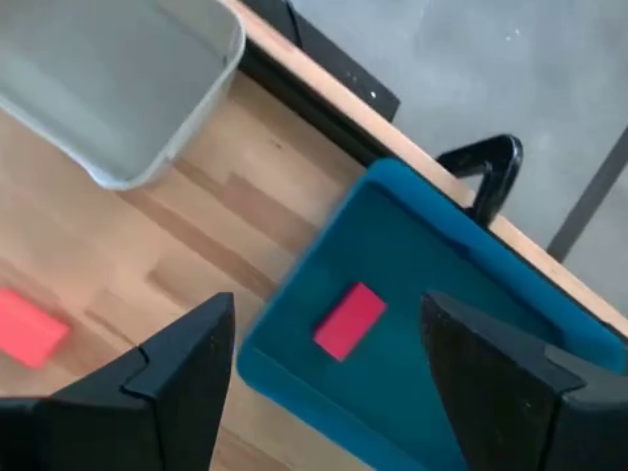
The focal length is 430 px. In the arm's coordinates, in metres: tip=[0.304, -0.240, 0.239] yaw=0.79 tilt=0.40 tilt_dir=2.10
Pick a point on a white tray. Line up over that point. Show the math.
White tray: at (107, 69)
Where the gripper would land: (272, 264)
Offset right in the picture ≈ -0.134 m
Offset up in the picture ≈ 0.155 m
Picture right, in the arm's axes = (cos(yaw), sin(yaw)) = (cos(0.79), sin(0.79)) = (0.704, 0.710)
Picture up, in the arm's axes = (-sin(yaw), cos(yaw)) = (-0.710, 0.704)
Move = offset right * picture right + offset up * picture up = -0.134 * (0.704, 0.710) + 0.155 * (-0.710, 0.704) = (-0.204, 0.014) m
Goal = tip + move = (0.304, -0.240) + (-0.204, 0.014) = (0.100, -0.226) m
Distance to move = sqrt((-0.204)^2 + 0.014^2) = 0.204 m
Lined up already (within 0.02 m)? 0.204 >= 0.02, so no
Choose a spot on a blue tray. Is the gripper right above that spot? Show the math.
Blue tray: at (402, 242)
Where the gripper would land: (272, 264)
Offset right in the picture ≈ 0.113 m
Offset up in the picture ≈ 0.019 m
Picture right, in the arm's axes = (cos(yaw), sin(yaw)) = (cos(0.79), sin(0.79)) = (0.704, 0.710)
Picture up, in the arm's axes = (-sin(yaw), cos(yaw)) = (-0.710, 0.704)
Move = offset right * picture right + offset up * picture up = 0.113 * (0.704, 0.710) + 0.019 * (-0.710, 0.704) = (0.066, 0.094) m
Goal = tip + move = (0.304, -0.240) + (0.066, 0.094) = (0.370, -0.146) m
Distance to move = sqrt(0.066^2 + 0.094^2) = 0.115 m
Lined up (within 0.02 m)? 0.115 >= 0.02, so no
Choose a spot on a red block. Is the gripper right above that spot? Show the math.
Red block: at (4, 320)
Where the gripper would land: (272, 264)
Offset right in the picture ≈ -0.193 m
Offset up in the picture ≈ -0.038 m
Picture right, in the arm's axes = (cos(yaw), sin(yaw)) = (cos(0.79), sin(0.79)) = (0.704, 0.710)
Picture up, in the arm's axes = (-sin(yaw), cos(yaw)) = (-0.710, 0.704)
Move = offset right * picture right + offset up * picture up = -0.193 * (0.704, 0.710) + (-0.038) * (-0.710, 0.704) = (-0.109, -0.164) m
Goal = tip + move = (0.304, -0.240) + (-0.109, -0.164) = (0.195, -0.404) m
Distance to move = sqrt((-0.109)^2 + (-0.164)^2) = 0.197 m
Lined up (within 0.02 m)? 0.197 >= 0.02, so no
